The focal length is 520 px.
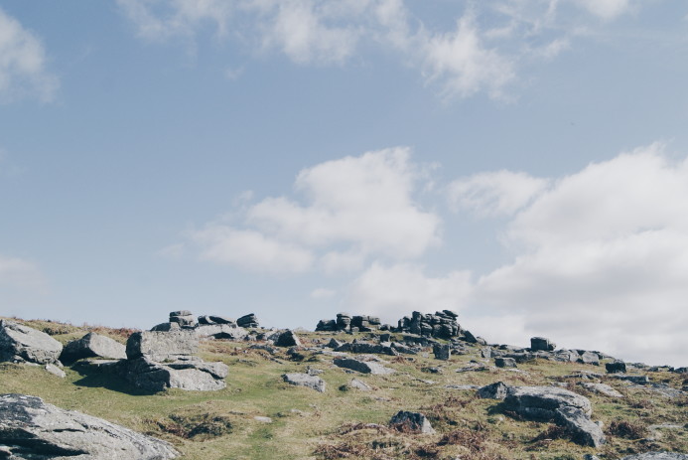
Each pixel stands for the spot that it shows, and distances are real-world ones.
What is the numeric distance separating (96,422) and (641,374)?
200 ft

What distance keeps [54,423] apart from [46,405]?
3.92ft

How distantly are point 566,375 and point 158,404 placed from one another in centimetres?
4403

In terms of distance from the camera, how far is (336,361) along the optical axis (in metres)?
52.0

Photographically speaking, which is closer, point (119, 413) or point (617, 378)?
point (119, 413)

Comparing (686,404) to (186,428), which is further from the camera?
(686,404)

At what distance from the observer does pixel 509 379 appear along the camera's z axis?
48546 millimetres

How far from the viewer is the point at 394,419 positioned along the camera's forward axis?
31374 mm

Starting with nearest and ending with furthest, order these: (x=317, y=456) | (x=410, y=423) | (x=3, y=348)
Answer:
(x=317, y=456) → (x=410, y=423) → (x=3, y=348)

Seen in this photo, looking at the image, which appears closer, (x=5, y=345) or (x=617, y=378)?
(x=5, y=345)

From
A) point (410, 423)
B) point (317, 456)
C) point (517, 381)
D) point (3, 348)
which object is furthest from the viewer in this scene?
point (517, 381)

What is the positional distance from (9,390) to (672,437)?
3916 centimetres

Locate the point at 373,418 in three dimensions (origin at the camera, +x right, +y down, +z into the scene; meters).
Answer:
(1.99, 12.57, 33.39)

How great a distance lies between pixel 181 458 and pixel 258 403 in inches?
419

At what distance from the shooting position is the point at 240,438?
2752 cm

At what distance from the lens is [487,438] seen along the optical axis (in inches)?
1158

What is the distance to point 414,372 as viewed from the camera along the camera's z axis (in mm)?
52235

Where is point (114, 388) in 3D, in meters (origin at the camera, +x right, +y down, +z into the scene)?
(-15.62, 10.95, 35.05)

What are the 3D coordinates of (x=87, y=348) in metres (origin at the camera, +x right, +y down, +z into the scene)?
(-19.49, 9.15, 39.47)

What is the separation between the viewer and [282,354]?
56537 millimetres

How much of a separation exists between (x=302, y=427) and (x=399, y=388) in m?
15.7

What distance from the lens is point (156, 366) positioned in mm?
36309

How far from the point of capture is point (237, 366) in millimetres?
45882
